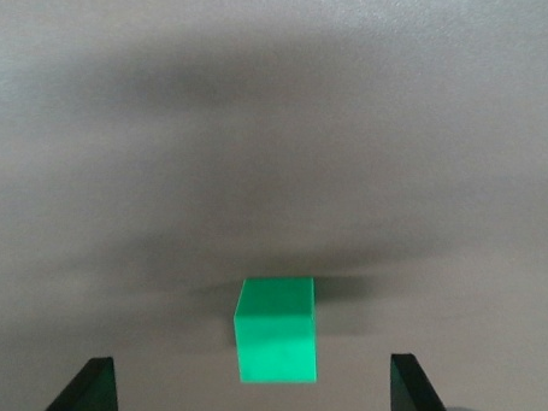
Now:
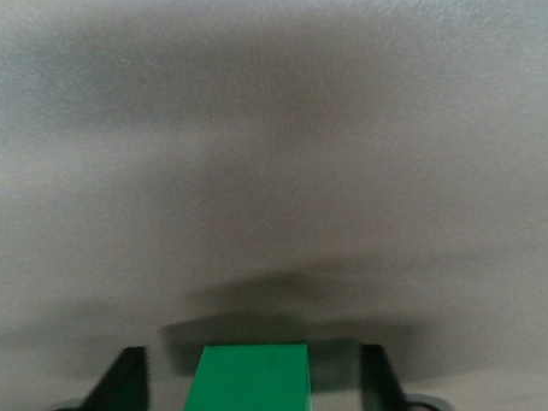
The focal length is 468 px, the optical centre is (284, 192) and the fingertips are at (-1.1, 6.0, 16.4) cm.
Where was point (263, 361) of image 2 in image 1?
[283, 285]
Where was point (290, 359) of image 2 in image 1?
[303, 286]
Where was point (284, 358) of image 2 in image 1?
[299, 285]
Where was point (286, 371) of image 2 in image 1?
[300, 292]
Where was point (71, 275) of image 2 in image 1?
[128, 220]
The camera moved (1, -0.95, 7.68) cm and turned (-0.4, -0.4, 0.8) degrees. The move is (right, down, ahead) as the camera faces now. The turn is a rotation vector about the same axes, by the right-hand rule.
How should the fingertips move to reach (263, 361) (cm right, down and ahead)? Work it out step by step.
Same point in image 1: (283, 285)
Lens distortion: small
Without the rotation = (283, 285) rotated by (0.4, 0.4, -0.8) degrees = (288, 282)
Shift in y = 282 - 361 = -79 px
Pixels from centre = 282 - 192 = 90 px
Depth = (focal length · move down - pixels from centre · move ahead) / shift = (468 · (-0.95) - 90 · 7.68) / (-79) = (-444.6 - 691.2) / (-79) = -1135.8 / (-79) = 14.4 cm
Right of the camera = (x - centre x) · depth / focal length = (263 - 284) · 14.4 / 468 = -0.6 cm
Down from the camera = (y - centre y) · depth / focal length = (361 - 192) · 14.4 / 468 = 5.2 cm
Offset = (right, down, depth) - fingertips = (-0.6, 5.2, 14.4) - (-1.1, 6.0, 16.4) = (0.5, -0.8, -2.0) cm
Between the fingers? yes
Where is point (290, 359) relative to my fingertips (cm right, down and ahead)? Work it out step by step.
Same point in image 1: (303, 286)
Lens distortion: small
Without the rotation = (303, 286) rotated by (0.4, 0.4, -0.8) degrees = (308, 282)
Shift in y = 282 - 359 = -77 px
Pixels from centre = 282 - 192 = 90 px
Depth = (focal length · move down - pixels from centre · move ahead) / shift = (468 · (-0.95) - 90 · 7.68) / (-77) = (-444.6 - 691.2) / (-77) = -1135.8 / (-77) = 14.8 cm
Right of the camera = (x - centre x) · depth / focal length = (290 - 284) · 14.8 / 468 = 0.2 cm
Down from the camera = (y - centre y) · depth / focal length = (359 - 192) · 14.8 / 468 = 5.3 cm
Offset = (right, down, depth) - fingertips = (0.2, 5.3, 14.8) - (-1.1, 6.0, 16.4) = (1.3, -0.7, -1.6) cm
Between the fingers? yes
